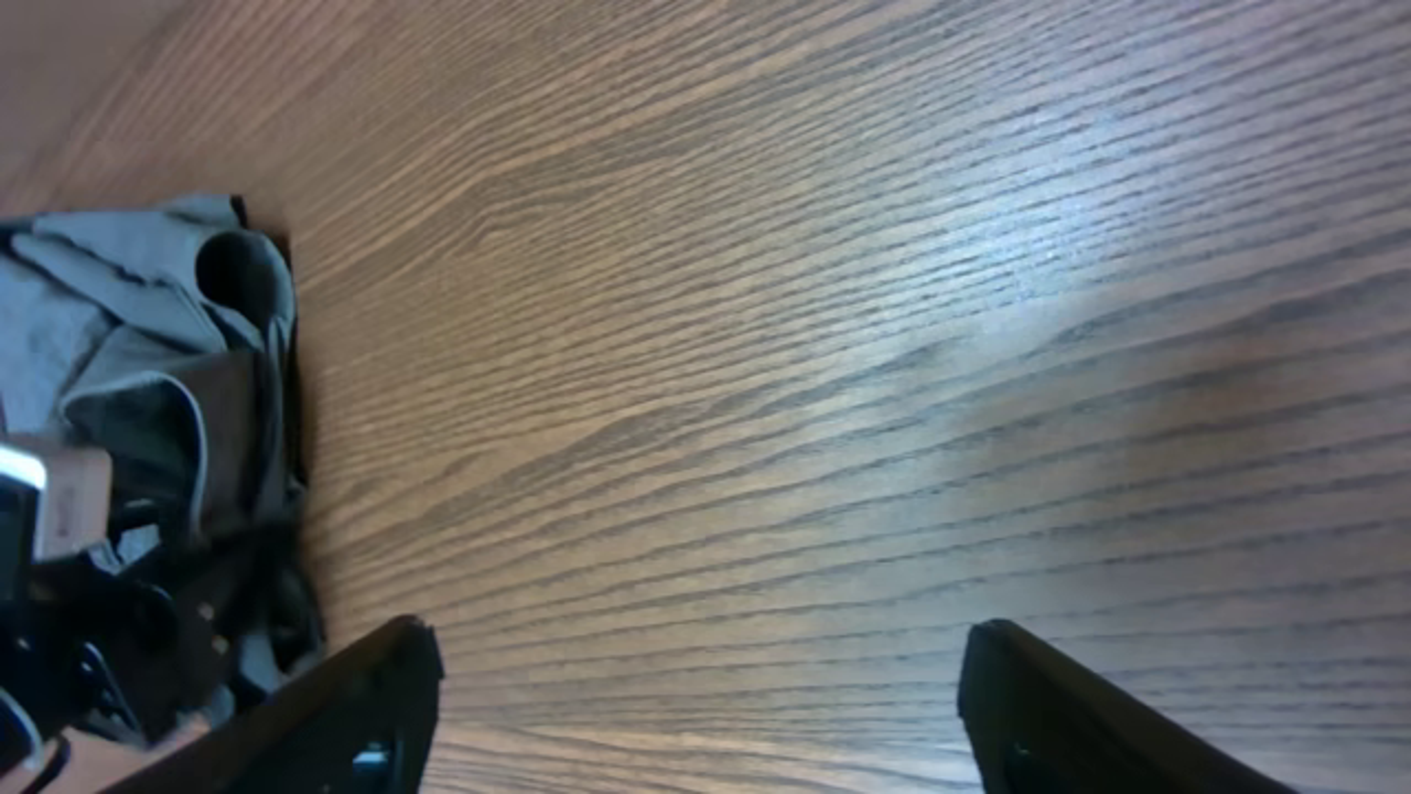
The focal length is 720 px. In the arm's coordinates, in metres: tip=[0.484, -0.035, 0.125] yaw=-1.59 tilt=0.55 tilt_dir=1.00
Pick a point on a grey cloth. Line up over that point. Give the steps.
Grey cloth: at (144, 290)
Going straight down, the gripper lands at: (908, 453)
Offset right in the image ≈ -0.381 m
Offset up in the image ≈ 0.045 m
Image right, in the arm's axes = (cos(yaw), sin(yaw)) = (cos(-1.59), sin(-1.59)) = (-0.019, -1.000)
Image up, in the arm's axes = (-sin(yaw), cos(yaw)) = (1.000, -0.019)
Move = offset right × image right + offset up × image up = -0.381 × (-0.019, -1.000) + 0.045 × (1.000, -0.019) = (0.052, 0.380) m
Goal = tip + move = (0.484, -0.035) + (0.052, 0.380) = (0.536, 0.345) m
Length of the move = √(0.052² + 0.380²) = 0.384 m
Lined up before moving (within 0.02 m)? 0.384 ≥ 0.02, so no
